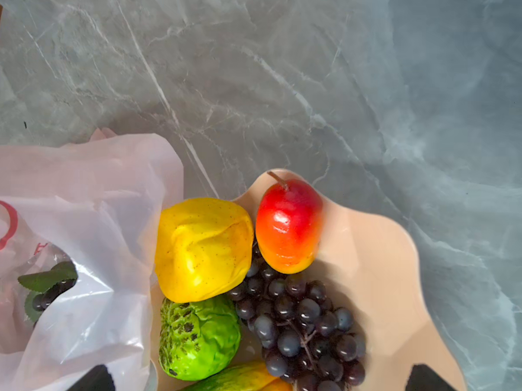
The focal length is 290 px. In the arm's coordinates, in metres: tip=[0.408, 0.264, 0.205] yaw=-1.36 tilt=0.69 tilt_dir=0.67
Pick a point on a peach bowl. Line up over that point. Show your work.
Peach bowl: pixel (388, 277)
Going straight down, the gripper lands at: (326, 304)
Error right in the picture ≈ 0.049 m
Error up in the picture ≈ 0.022 m
Picture right, in the arm's axes = (cos(yaw), sin(yaw)) = (cos(-1.36), sin(-1.36)) = (0.209, -0.978)
Picture up, in the arm's axes = (-sin(yaw), cos(yaw)) = (0.978, 0.209)
Move = error right × picture right + error up × picture up = 0.049 × (0.209, -0.978) + 0.022 × (0.978, 0.209) = (0.032, -0.043) m
New position = tip + move = (0.408, 0.264) + (0.032, -0.043) = (0.440, 0.221) m
Distance to move = √(0.032² + (-0.043)²) = 0.054 m
Already lined up (within 0.02 m)? 0.054 ≥ 0.02, so no
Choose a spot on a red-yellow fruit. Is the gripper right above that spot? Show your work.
Red-yellow fruit: pixel (287, 225)
Going straight down, the gripper lands at: (326, 304)
Error right in the picture ≈ -0.016 m
Error up in the picture ≈ 0.056 m
Picture right, in the arm's axes = (cos(yaw), sin(yaw)) = (cos(-1.36), sin(-1.36)) = (0.209, -0.978)
Picture up, in the arm's axes = (-sin(yaw), cos(yaw)) = (0.978, 0.209)
Move = error right × picture right + error up × picture up = -0.016 × (0.209, -0.978) + 0.056 × (0.978, 0.209) = (0.051, 0.027) m
New position = tip + move = (0.408, 0.264) + (0.051, 0.027) = (0.459, 0.291) m
Distance to move = √(0.051² + 0.027²) = 0.058 m
Lined up (within 0.02 m)? 0.058 ≥ 0.02, so no
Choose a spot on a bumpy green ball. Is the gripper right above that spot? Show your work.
Bumpy green ball: pixel (197, 338)
Going straight down, the gripper lands at: (326, 304)
Error right in the picture ≈ -0.089 m
Error up in the picture ≈ -0.019 m
Picture right, in the arm's axes = (cos(yaw), sin(yaw)) = (cos(-1.36), sin(-1.36)) = (0.209, -0.978)
Picture up, in the arm's axes = (-sin(yaw), cos(yaw)) = (0.978, 0.209)
Move = error right × picture right + error up × picture up = -0.089 × (0.209, -0.978) + (-0.019) × (0.978, 0.209) = (-0.037, 0.083) m
New position = tip + move = (0.408, 0.264) + (-0.037, 0.083) = (0.371, 0.347) m
Distance to move = √((-0.037)² + 0.083²) = 0.091 m
Lined up (within 0.02 m)? 0.091 ≥ 0.02, so no
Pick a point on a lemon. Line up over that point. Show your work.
Lemon: pixel (202, 248)
Going straight down, the gripper lands at: (326, 304)
Error right in the picture ≈ -0.065 m
Error up in the picture ≈ 0.042 m
Picture right, in the arm's axes = (cos(yaw), sin(yaw)) = (cos(-1.36), sin(-1.36)) = (0.209, -0.978)
Picture up, in the arm's axes = (-sin(yaw), cos(yaw)) = (0.978, 0.209)
Move = error right × picture right + error up × picture up = -0.065 × (0.209, -0.978) + 0.042 × (0.978, 0.209) = (0.027, 0.072) m
New position = tip + move = (0.408, 0.264) + (0.027, 0.072) = (0.435, 0.336) m
Distance to move = √(0.027² + 0.072²) = 0.077 m
Already lined up (within 0.02 m)? 0.077 ≥ 0.02, so no
